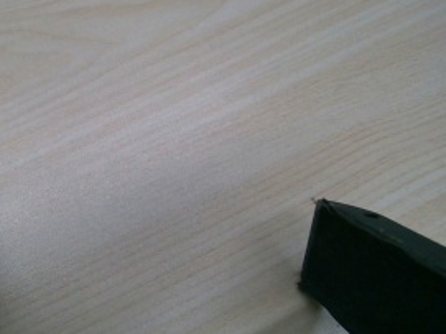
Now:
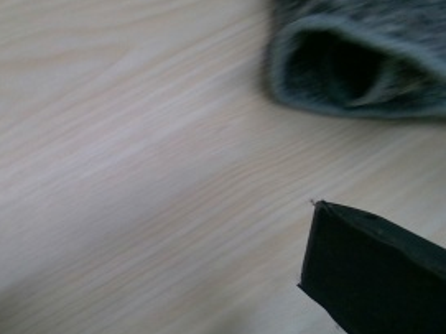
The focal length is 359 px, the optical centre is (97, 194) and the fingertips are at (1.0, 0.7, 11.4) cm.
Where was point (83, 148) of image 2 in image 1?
[182, 101]
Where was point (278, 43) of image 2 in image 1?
out of view
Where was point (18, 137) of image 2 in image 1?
[110, 85]
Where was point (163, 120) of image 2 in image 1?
[276, 74]
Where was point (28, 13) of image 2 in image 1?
out of view
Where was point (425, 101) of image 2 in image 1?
out of view
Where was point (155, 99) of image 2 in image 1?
[266, 50]
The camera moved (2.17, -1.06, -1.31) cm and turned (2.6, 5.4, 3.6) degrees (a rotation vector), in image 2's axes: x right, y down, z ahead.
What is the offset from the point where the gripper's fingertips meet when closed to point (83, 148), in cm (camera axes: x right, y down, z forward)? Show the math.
Match in image 1: (182, 101)
Lens distortion: small
Without the rotation = (182, 101) rotated by (-2.6, -5.4, -3.6) degrees = (141, 116)
Disparity in x = 141 - 83 = 58 px
Pixels from centre = 141 - 97 = 44 px
Depth = (focal length × move right - pixels from centre × move ahead) / disparity = (359 × 2.17 - 44 × (-1.31)) / 58 = (779.03 - (-57.64)) / 58 = 836.67 / 58 = 14.4 cm
Right of the camera = (x - centre x) × depth / focal length = (83 - 97) × 14.4 / 359 = -0.6 cm
Down from the camera = (y - centre y) × depth / focal length = (148 - 194) × 14.4 / 359 = -1.8 cm
Offset = (right, down, depth) - fingertips = (-0.6, -1.8, 14.4) - (1.0, 0.7, 11.4) = (-1.6, -2.5, 3.0) cm
Between the fingers? no
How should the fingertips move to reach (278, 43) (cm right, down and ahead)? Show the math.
Match in image 1: out of view, so can't triangulate
Estimated depth ≈ 14.9 cm
Right of the camera = (x - centre x) × depth / focal length = (278 - 97) × 14.9 / 359 = 7.5 cm
Down from the camera = (y - centre y) × depth / focal length = (43 - 194) × 14.9 / 359 = -6.3 cm
Offset = (right, down, depth) - fingertips = (7.5, -6.3, 14.9) - (1.0, 0.7, 11.4) = (6.5, -7.0, 3.5) cm
Between the fingers? no
